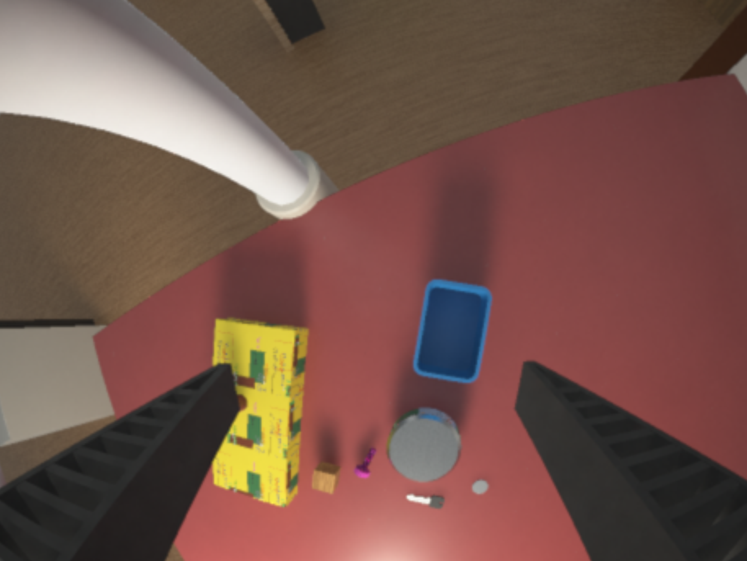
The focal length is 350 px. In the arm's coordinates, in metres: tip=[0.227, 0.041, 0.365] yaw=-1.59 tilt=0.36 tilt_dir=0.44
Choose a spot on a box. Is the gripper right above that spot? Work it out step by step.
Box: at (268, 411)
Where the gripper would land: (419, 332)
Offset right in the image ~ -0.171 m
Offset up in the image ~ -0.092 m
Image right, in the arm's axes = (cos(yaw), sin(yaw)) = (cos(-1.59), sin(-1.59)) = (-0.019, -1.000)
Image up, in the arm's axes = (-sin(yaw), cos(yaw)) = (1.000, -0.019)
Move = offset right * image right + offset up * image up = -0.171 * (-0.019, -1.000) + (-0.092) * (1.000, -0.019) = (-0.089, 0.173) m
New position = tip + move = (0.227, 0.041) + (-0.089, 0.173) = (0.138, 0.214) m
Distance to move = sqrt((-0.089)**2 + 0.173**2) = 0.195 m
Lined up (within 0.02 m)? 0.195 >= 0.02, so no
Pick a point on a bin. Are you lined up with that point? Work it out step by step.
Bin: at (451, 331)
Where the gripper would land: (419, 332)
Offset right in the image ~ 0.038 m
Offset up in the image ~ 0.002 m
Image right, in the arm's axes = (cos(yaw), sin(yaw)) = (cos(-1.59), sin(-1.59)) = (-0.019, -1.000)
Image up, in the arm's axes = (-sin(yaw), cos(yaw)) = (1.000, -0.019)
Move = offset right * image right + offset up * image up = 0.038 * (-0.019, -1.000) + 0.002 * (1.000, -0.019) = (0.001, -0.038) m
New position = tip + move = (0.227, 0.041) + (0.001, -0.038) = (0.228, 0.003) m
Distance to move = sqrt(0.001**2 + (-0.038)**2) = 0.038 m
Lined up (within 0.02 m)? 0.038 >= 0.02, so no
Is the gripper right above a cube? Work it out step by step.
Cube: at (326, 478)
Where the gripper would land: (419, 332)
Offset right in the image ~ -0.109 m
Offset up in the image ~ -0.179 m
Image right, in the arm's axes = (cos(yaw), sin(yaw)) = (cos(-1.59), sin(-1.59)) = (-0.019, -1.000)
Image up, in the arm's axes = (-sin(yaw), cos(yaw)) = (1.000, -0.019)
Move = offset right * image right + offset up * image up = -0.109 * (-0.019, -1.000) + (-0.179) * (1.000, -0.019) = (-0.177, 0.112) m
New position = tip + move = (0.227, 0.041) + (-0.177, 0.112) = (0.050, 0.153) m
Distance to move = sqrt((-0.177)**2 + 0.112**2) = 0.209 m
Lined up (within 0.02 m)? 0.209 >= 0.02, so no
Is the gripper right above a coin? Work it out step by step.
Coin: at (479, 486)
Where the gripper would land: (419, 332)
Offset right in the image ~ 0.081 m
Offset up in the image ~ -0.194 m
Image right, in the arm's axes = (cos(yaw), sin(yaw)) = (cos(-1.59), sin(-1.59)) = (-0.019, -1.000)
Image up, in the arm's axes = (-sin(yaw), cos(yaw)) = (1.000, -0.019)
Move = offset right * image right + offset up * image up = 0.081 * (-0.019, -1.000) + (-0.194) * (1.000, -0.019) = (-0.196, -0.077) m
New position = tip + move = (0.227, 0.041) + (-0.196, -0.077) = (0.031, -0.036) m
Distance to move = sqrt((-0.196)**2 + (-0.077)**2) = 0.211 m
Lined up (within 0.02 m)? 0.211 >= 0.02, so no
